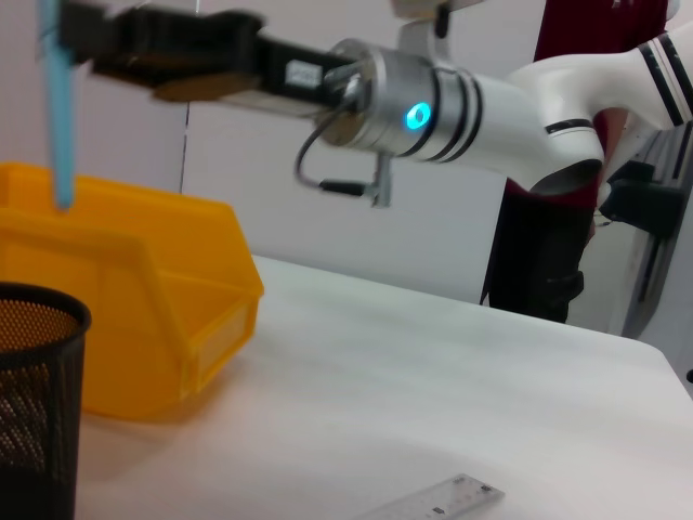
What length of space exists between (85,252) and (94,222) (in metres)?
0.139

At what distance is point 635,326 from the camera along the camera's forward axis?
6.527 feet

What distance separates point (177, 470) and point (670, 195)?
1.832m

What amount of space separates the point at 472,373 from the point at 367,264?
0.934 ft

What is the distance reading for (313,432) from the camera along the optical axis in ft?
1.419

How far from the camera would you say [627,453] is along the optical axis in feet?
1.561

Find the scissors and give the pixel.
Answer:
(55, 119)

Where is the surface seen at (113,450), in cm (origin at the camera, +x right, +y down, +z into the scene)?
(-12.9, 10.7, 37.9)

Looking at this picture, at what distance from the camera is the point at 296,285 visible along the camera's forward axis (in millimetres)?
735

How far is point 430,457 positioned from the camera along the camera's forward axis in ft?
1.396

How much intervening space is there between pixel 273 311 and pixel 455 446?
0.257m

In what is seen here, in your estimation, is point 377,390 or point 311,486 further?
point 377,390

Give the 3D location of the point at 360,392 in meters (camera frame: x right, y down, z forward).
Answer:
(0.016, 0.098, 0.499)

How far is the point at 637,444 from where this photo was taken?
492 millimetres

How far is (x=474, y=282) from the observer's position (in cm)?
80.7

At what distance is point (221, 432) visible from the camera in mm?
415

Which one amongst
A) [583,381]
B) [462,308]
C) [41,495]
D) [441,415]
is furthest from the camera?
[462,308]

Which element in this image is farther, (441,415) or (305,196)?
(305,196)
